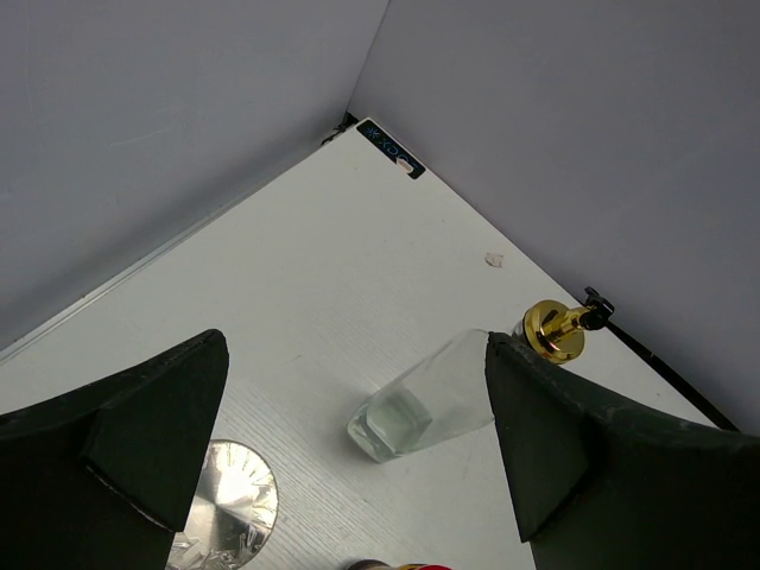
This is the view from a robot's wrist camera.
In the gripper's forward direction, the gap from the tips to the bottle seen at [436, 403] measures 63 mm.
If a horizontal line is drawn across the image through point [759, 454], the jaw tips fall above it.
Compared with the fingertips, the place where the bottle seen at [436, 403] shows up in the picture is lower.
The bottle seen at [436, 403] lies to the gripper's right.
